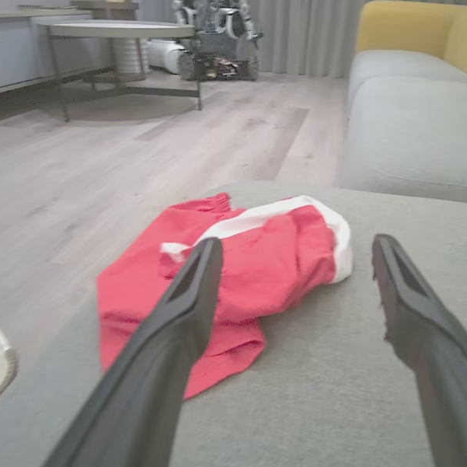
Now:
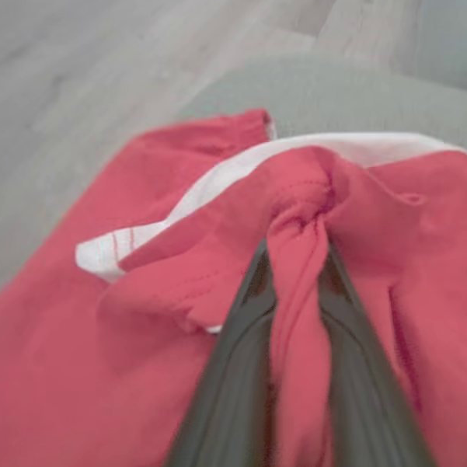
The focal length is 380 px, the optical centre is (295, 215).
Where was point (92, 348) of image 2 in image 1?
[163, 264]
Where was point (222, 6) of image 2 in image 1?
[198, 169]
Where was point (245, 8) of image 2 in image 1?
[216, 169]
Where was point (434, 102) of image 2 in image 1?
[317, 190]
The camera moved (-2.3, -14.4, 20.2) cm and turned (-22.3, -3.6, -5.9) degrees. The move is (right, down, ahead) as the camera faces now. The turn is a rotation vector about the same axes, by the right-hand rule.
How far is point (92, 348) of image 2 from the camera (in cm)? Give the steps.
Same point in image 1: (163, 264)
Lens distortion: small
Corrected for the turn = (163, 264) rotated by (22.3, 3.6, 5.9) degrees = (189, 101)
Shift in y = 101 - 348 = -247 px
Pixels from centre = 101 - 215 = -114 px
Depth = (focal length * move down - pixels from centre * move ahead) / shift = (380 * (-14.4) - (-114) * 20.2) / (-247) = (-5472 - (-2302.8)) / (-247) = -3169.2 / (-247) = 12.8 cm
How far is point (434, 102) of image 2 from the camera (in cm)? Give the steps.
Same point in image 1: (317, 190)
Lens distortion: small
Corrected for the turn = (317, 190) rotated by (22.3, 3.6, 5.9) degrees = (356, 33)
Shift in x = 356 - 434 = -78 px
Pixels from centre = 356 - 295 = 61 px
Depth = (focal length * move right - pixels from centre * move ahead) / shift = (380 * (-2.3) - 61 * 20.2) / (-78) = (-874 - 1232.2) / (-78) = -2106.2 / (-78) = 27.0 cm
